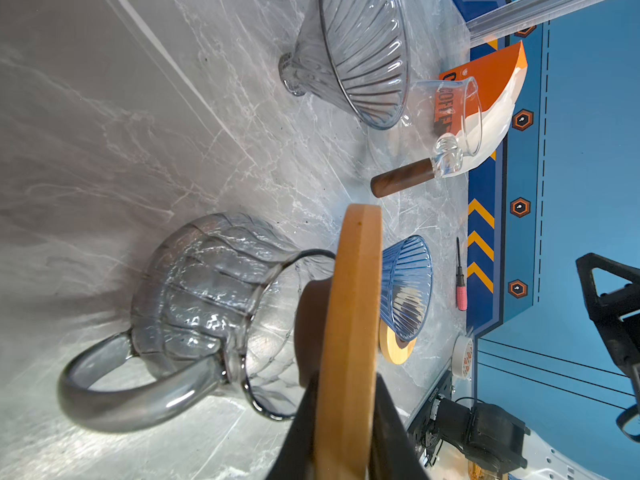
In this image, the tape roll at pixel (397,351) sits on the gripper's right.
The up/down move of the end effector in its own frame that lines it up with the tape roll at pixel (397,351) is 20.0 centimetres down.
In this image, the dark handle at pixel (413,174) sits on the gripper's right.
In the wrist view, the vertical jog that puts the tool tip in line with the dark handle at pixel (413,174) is 1.8 centimetres up.
